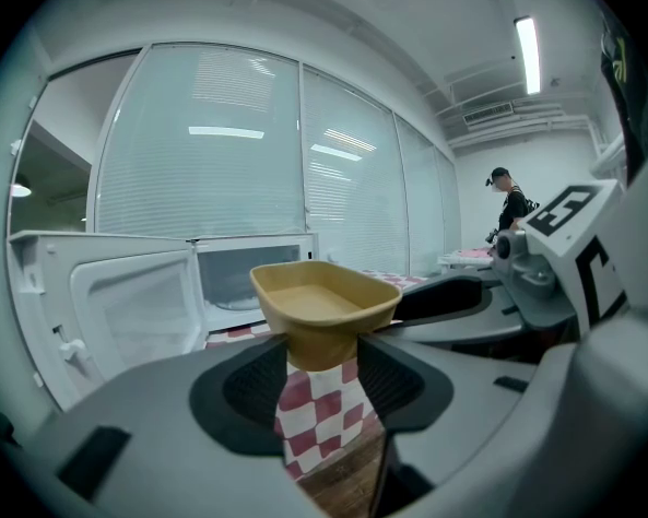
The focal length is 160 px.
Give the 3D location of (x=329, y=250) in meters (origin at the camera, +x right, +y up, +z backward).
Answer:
(0.017, 0.025, -0.500)

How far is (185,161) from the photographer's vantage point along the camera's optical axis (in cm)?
54.8

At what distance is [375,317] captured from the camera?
4.08 inches

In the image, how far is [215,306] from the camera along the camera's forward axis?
44.0cm

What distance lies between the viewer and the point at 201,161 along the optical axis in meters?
0.59

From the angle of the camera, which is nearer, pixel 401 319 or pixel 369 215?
pixel 401 319

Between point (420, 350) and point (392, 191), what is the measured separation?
1537mm

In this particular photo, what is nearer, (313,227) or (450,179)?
(313,227)

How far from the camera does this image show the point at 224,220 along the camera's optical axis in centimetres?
68.3

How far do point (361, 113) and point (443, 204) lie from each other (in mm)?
1780

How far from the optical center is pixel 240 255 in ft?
2.10

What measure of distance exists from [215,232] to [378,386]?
2.673 feet

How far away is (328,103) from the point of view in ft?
3.04

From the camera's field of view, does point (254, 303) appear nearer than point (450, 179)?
Yes

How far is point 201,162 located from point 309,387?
36.69 inches

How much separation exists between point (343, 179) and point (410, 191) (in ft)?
2.93

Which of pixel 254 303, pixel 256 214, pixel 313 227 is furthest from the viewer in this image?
pixel 313 227

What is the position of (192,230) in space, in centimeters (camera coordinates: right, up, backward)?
(-58.0, 12.7, -61.0)

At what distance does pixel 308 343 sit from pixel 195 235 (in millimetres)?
782

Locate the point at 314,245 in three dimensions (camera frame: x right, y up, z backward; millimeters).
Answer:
(-30, 42, -497)

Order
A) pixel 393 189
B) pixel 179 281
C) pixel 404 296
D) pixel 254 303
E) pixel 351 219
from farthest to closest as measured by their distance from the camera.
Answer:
pixel 393 189 → pixel 351 219 → pixel 254 303 → pixel 179 281 → pixel 404 296

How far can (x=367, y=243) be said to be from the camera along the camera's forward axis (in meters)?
1.19

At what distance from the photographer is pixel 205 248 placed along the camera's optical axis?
0.35 meters
